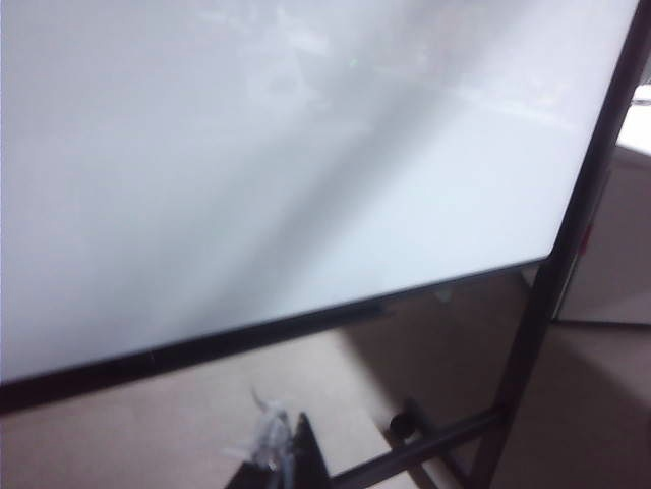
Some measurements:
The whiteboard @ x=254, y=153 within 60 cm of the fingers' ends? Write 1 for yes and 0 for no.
1

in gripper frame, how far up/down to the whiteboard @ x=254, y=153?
5.0 cm down

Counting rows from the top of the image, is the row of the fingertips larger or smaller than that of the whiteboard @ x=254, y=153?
larger

